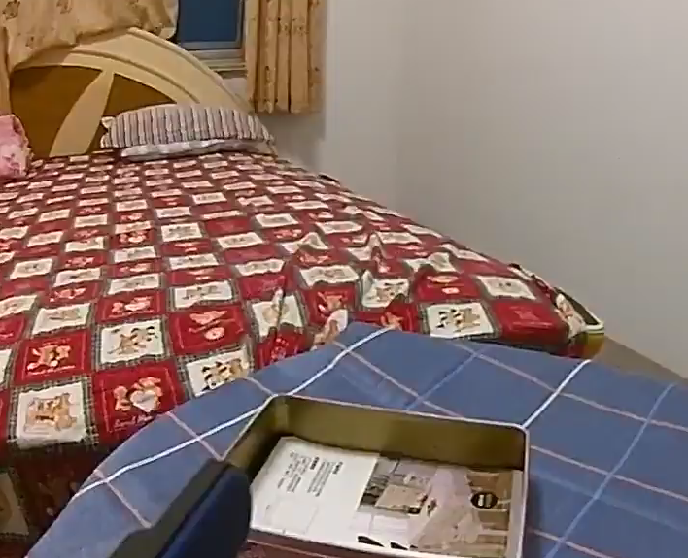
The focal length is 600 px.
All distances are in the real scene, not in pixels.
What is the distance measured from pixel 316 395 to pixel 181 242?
612 millimetres

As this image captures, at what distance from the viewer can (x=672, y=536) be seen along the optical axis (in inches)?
13.35

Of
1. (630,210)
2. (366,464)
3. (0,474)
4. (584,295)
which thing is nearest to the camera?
(366,464)

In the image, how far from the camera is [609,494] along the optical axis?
39.2cm

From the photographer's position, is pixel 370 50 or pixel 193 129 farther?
pixel 370 50

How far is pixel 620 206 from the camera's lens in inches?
64.43

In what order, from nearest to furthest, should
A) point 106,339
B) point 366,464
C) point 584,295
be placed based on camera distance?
point 366,464 < point 106,339 < point 584,295

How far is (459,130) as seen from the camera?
2352mm

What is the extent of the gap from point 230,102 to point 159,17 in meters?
0.492

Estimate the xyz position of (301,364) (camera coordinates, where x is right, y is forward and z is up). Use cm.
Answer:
(-4.3, 58.1, -8.3)

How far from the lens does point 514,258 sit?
2146mm

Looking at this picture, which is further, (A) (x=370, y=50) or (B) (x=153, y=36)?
(A) (x=370, y=50)

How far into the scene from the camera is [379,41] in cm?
264.4

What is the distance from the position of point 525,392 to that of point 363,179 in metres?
2.390

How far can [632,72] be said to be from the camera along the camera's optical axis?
4.953 feet

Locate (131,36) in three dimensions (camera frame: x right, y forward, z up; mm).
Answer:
(-905, 2167, 957)

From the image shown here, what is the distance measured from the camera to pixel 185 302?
73.7 centimetres

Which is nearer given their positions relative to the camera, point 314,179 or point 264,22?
point 314,179

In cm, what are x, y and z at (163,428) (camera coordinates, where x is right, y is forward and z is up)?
(-16.0, 48.8, -12.4)

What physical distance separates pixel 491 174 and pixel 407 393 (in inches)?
71.03

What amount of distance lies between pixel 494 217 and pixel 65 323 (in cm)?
182.0

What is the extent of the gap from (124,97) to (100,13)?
36.5cm

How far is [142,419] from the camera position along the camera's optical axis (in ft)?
1.789
